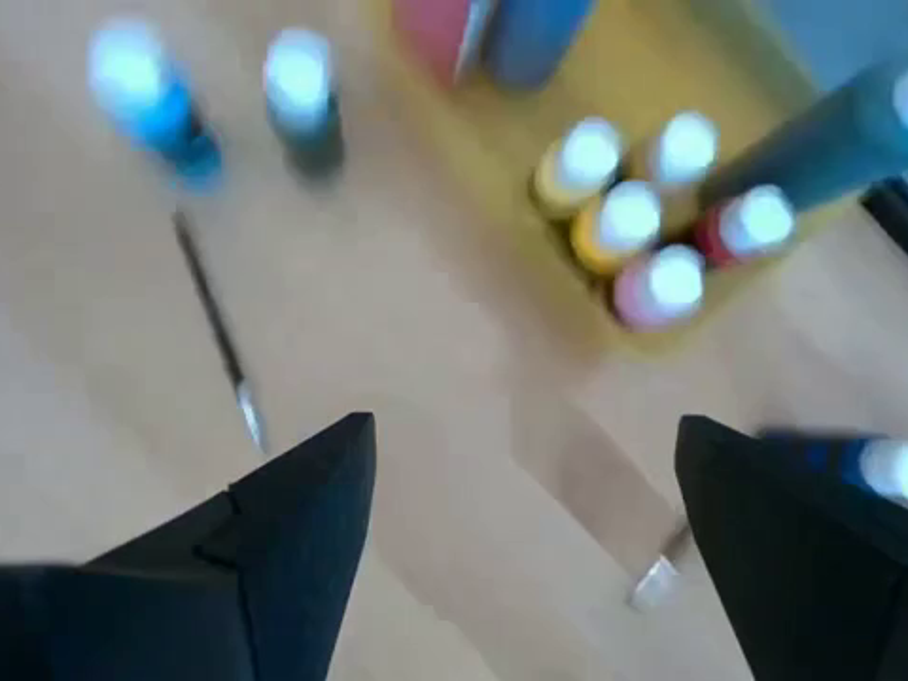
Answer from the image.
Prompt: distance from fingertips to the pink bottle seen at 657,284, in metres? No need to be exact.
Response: ~0.19 metres

